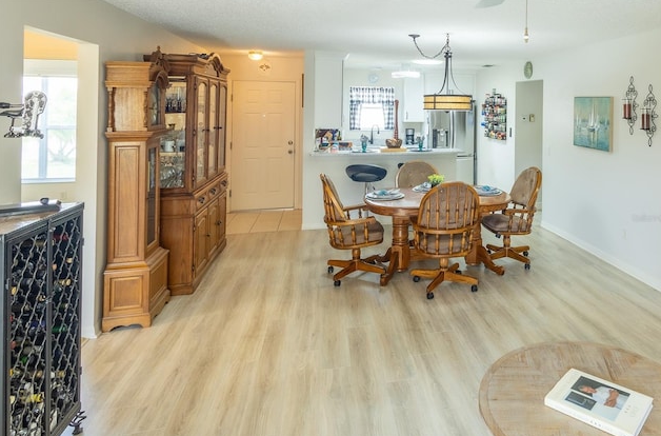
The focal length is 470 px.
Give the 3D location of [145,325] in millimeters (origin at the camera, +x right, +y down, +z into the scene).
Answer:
(-1345, 786, 3405)

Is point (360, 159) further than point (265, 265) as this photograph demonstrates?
Yes

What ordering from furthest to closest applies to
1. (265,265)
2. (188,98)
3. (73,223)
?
(265,265) → (188,98) → (73,223)

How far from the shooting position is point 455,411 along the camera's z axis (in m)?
2.40

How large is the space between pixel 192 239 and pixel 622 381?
10.8 feet

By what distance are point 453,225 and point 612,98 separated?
2.60 meters

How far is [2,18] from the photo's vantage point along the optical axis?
7.21 ft

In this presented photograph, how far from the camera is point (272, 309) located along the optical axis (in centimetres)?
381

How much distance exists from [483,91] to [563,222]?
11.3ft

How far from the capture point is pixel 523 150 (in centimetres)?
750

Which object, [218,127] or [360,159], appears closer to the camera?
[218,127]

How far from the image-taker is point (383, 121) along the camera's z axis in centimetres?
941

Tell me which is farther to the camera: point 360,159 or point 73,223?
point 360,159

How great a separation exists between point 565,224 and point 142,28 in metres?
5.43

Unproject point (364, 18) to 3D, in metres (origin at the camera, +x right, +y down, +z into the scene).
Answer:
(0.29, -1.71, 3.99)

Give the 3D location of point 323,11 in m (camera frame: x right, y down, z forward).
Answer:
(-0.05, -1.64, 3.70)

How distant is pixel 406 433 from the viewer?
2.22 metres

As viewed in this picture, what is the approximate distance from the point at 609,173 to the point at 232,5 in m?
4.26

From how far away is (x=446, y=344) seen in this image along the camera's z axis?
3153mm

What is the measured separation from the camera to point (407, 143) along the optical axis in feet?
26.0

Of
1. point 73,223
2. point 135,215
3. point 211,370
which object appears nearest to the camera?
point 73,223

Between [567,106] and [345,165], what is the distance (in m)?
3.00

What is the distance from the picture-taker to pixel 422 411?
2404 mm
